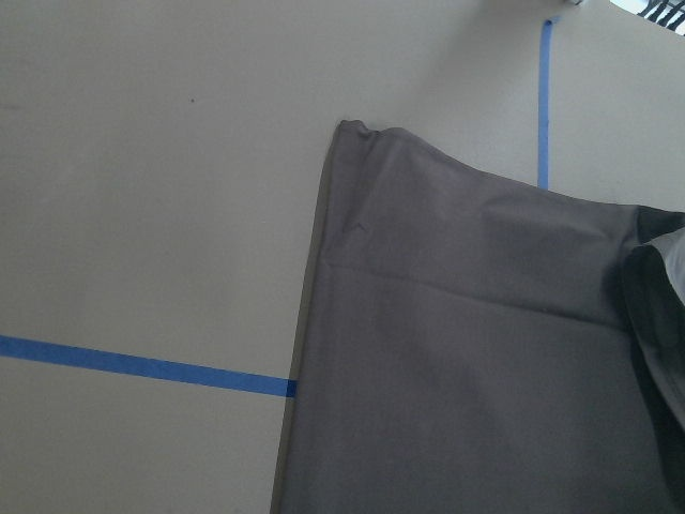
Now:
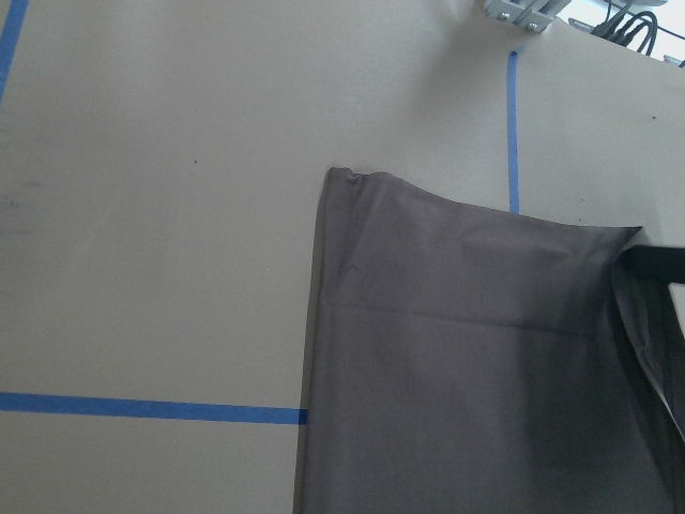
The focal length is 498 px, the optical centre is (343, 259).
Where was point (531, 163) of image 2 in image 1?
[563, 137]
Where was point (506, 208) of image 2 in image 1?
[534, 183]
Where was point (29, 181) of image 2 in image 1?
[7, 103]
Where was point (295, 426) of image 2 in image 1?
[282, 398]
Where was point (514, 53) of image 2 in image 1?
[549, 21]
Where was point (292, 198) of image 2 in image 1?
[296, 149]
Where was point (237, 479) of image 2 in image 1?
[210, 450]
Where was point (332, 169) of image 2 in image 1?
[343, 122]
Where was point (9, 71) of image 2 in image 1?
out of view
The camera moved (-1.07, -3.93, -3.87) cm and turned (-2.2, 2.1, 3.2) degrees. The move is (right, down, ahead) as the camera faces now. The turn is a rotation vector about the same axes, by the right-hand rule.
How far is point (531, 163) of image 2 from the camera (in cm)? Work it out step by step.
In image 1: (563, 137)
Lens distortion: small
Without the rotation = (563, 137) rotated by (2.2, -2.1, -3.2) degrees = (536, 107)
Disparity in y = 107 - 163 = -56 px
Pixels from centre = 107 - 259 = -152 px
Depth = (focal length * move down - pixels from centre * move ahead) / disparity = (498 * (-3.93) - (-152) * (-3.87)) / (-56) = (-1957.14 - 588.24) / (-56) = -2545.38 / (-56) = 45.5 cm
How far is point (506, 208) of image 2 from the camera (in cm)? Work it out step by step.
In image 1: (534, 183)
Lens distortion: small
Without the rotation = (534, 183) rotated by (2.2, -2.1, -3.2) degrees = (510, 154)
Disparity in y = 154 - 208 = -54 px
Pixels from centre = 154 - 259 = -105 px
Depth = (focal length * move down - pixels from centre * move ahead) / disparity = (498 * (-3.93) - (-105) * (-3.87)) / (-54) = (-1957.14 - 406.35) / (-54) = -2363.49 / (-54) = 43.8 cm
